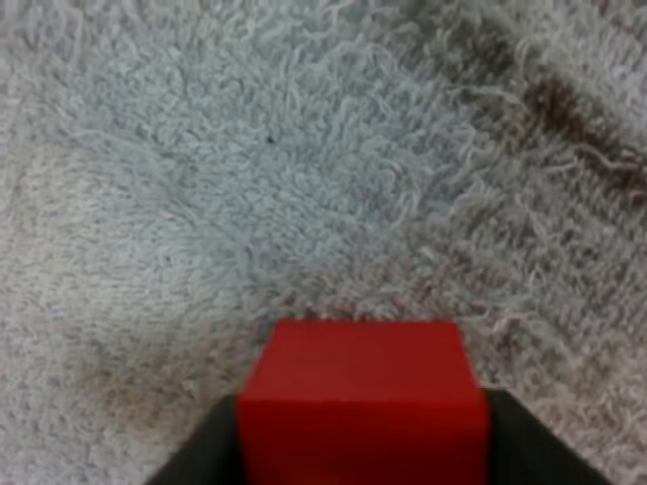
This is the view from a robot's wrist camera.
**Which is at less depth: point (489, 465) or point (154, 450)?**
Point (489, 465)

**How far does point (546, 218) lie from the point of view of this shot? Use centimeters.**
Around 12.4 cm

**Please report the distance between the lens and point (248, 230). Use centimeters.**
Around 13.2 cm

**Along the viewing direction, how far away is point (22, 38)? Use centimeters.**
Around 12.8 cm

**From the camera, how far is point (100, 20)? Use centimeters.**
Around 12.4 cm

**Please tell me the depth of point (134, 260) as seen from the camera. Use centimeters.**
Around 13.6 cm

